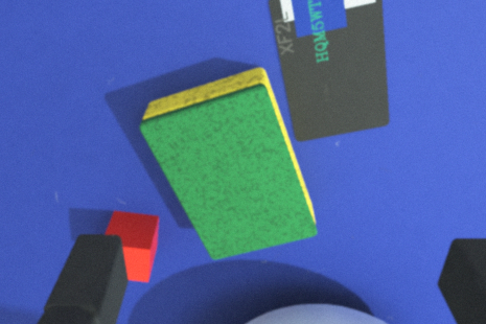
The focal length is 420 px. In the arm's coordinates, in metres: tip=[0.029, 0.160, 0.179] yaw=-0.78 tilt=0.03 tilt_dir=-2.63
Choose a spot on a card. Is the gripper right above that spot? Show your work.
Card: at (333, 56)
Going straight down, the gripper lands at: (262, 33)
Gap right in the picture: about 0.038 m
Gap up in the picture: about -0.012 m
Picture right, in the arm's axes = (cos(yaw), sin(yaw)) = (cos(-0.78), sin(-0.78)) = (0.711, -0.703)
Picture up, in the arm's axes = (-sin(yaw), cos(yaw)) = (0.703, 0.711)
Move = gap right * picture right + gap up * picture up = 0.038 * (0.711, -0.703) + (-0.012) * (0.703, 0.711) = (0.019, -0.035) m
Target = tip + move = (0.029, 0.160) + (0.019, -0.035) = (0.048, 0.125) m
Length of the move = sqrt(0.019^2 + (-0.035)^2) = 0.040 m
Lined up (within 0.02 m)? 0.040 >= 0.02, so no
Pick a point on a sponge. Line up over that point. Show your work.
Sponge: at (231, 164)
Going straight down, the gripper lands at: (262, 33)
Gap right in the picture: about -0.014 m
Gap up in the picture: about -0.064 m
Picture right, in the arm's axes = (cos(yaw), sin(yaw)) = (cos(-0.78), sin(-0.78)) = (0.711, -0.703)
Picture up, in the arm's axes = (-sin(yaw), cos(yaw)) = (0.703, 0.711)
Move = gap right * picture right + gap up * picture up = -0.014 * (0.711, -0.703) + (-0.064) * (0.703, 0.711) = (-0.055, -0.036) m
Target = tip + move = (0.029, 0.160) + (-0.055, -0.036) = (-0.026, 0.124) m
Length of the move = sqrt((-0.055)^2 + (-0.036)^2) = 0.066 m
Lined up to begin with (within 0.02 m)? 0.066 >= 0.02, so no
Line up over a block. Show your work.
Block: at (136, 241)
Going straight down, the gripper lands at: (262, 33)
Gap right in the picture: about -0.073 m
Gap up in the picture: about -0.124 m
Picture right, in the arm's axes = (cos(yaw), sin(yaw)) = (cos(-0.78), sin(-0.78)) = (0.711, -0.703)
Picture up, in the arm's axes = (-sin(yaw), cos(yaw)) = (0.703, 0.711)
Move = gap right * picture right + gap up * picture up = -0.073 * (0.711, -0.703) + (-0.124) * (0.703, 0.711) = (-0.139, -0.037) m
Target = tip + move = (0.029, 0.160) + (-0.139, -0.037) = (-0.110, 0.123) m
Length of the move = sqrt((-0.139)^2 + (-0.037)^2) = 0.144 m
Lined up to begin with (within 0.02 m)? 0.144 >= 0.02, so no
